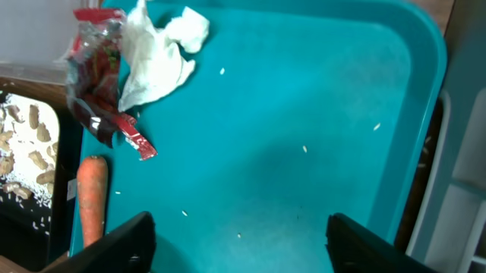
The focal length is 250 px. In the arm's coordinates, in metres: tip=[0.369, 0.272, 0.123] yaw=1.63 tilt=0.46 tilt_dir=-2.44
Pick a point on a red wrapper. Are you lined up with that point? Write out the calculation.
Red wrapper: pixel (93, 61)
Spot straight below the gripper: (281, 167)
Error right in the image ≈ -0.134 m
Error up in the image ≈ 0.085 m
Image right, in the arm's axes = (cos(yaw), sin(yaw)) = (cos(1.63), sin(1.63)) = (-0.059, 0.998)
Image up, in the arm's axes = (-sin(yaw), cos(yaw)) = (-0.998, -0.059)
Move = error right × image right + error up × image up = -0.134 × (-0.059, 0.998) + 0.085 × (-0.998, -0.059) = (-0.077, -0.139) m
Goal = tip + move = (0.369, 0.272) + (-0.077, -0.139) = (0.292, 0.133) m
Length of the move = √((-0.077)² + (-0.139)²) = 0.159 m
Lined up (within 0.02 m)? 0.159 ≥ 0.02, so no
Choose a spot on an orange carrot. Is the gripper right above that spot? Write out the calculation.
Orange carrot: pixel (93, 167)
Spot straight below the gripper: (281, 167)
Error right in the image ≈ -0.186 m
Error up in the image ≈ -0.008 m
Image right, in the arm's axes = (cos(yaw), sin(yaw)) = (cos(1.63), sin(1.63)) = (-0.059, 0.998)
Image up, in the arm's axes = (-sin(yaw), cos(yaw)) = (-0.998, -0.059)
Move = error right × image right + error up × image up = -0.186 × (-0.059, 0.998) + (-0.008) × (-0.998, -0.059) = (0.019, -0.185) m
Goal = tip + move = (0.369, 0.272) + (0.019, -0.185) = (0.388, 0.087) m
Length of the move = √(0.019² + (-0.185)²) = 0.186 m
Lined up (within 0.02 m)? 0.186 ≥ 0.02, so no
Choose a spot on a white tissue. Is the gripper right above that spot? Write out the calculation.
White tissue: pixel (161, 72)
Spot straight below the gripper: (281, 167)
Error right in the image ≈ -0.101 m
Error up in the image ≈ 0.081 m
Image right, in the arm's axes = (cos(yaw), sin(yaw)) = (cos(1.63), sin(1.63)) = (-0.059, 0.998)
Image up, in the arm's axes = (-sin(yaw), cos(yaw)) = (-0.998, -0.059)
Move = error right × image right + error up × image up = -0.101 × (-0.059, 0.998) + 0.081 × (-0.998, -0.059) = (-0.075, -0.106) m
Goal = tip + move = (0.369, 0.272) + (-0.075, -0.106) = (0.294, 0.166) m
Length of the move = √((-0.075)² + (-0.106)²) = 0.130 m
Lined up (within 0.02 m)? 0.130 ≥ 0.02, so no
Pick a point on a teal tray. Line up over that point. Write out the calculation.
Teal tray: pixel (326, 87)
Spot straight below the gripper: (281, 167)
Error right in the image ≈ 0.035 m
Error up in the image ≈ 0.066 m
Image right, in the arm's axes = (cos(yaw), sin(yaw)) = (cos(1.63), sin(1.63)) = (-0.059, 0.998)
Image up, in the arm's axes = (-sin(yaw), cos(yaw)) = (-0.998, -0.059)
Move = error right × image right + error up × image up = 0.035 × (-0.059, 0.998) + 0.066 × (-0.998, -0.059) = (-0.068, 0.031) m
Goal = tip + move = (0.369, 0.272) + (-0.068, 0.031) = (0.301, 0.303) m
Length of the move = √((-0.068)² + 0.031²) = 0.075 m
Already lined up (within 0.02 m)? 0.075 ≥ 0.02, so no
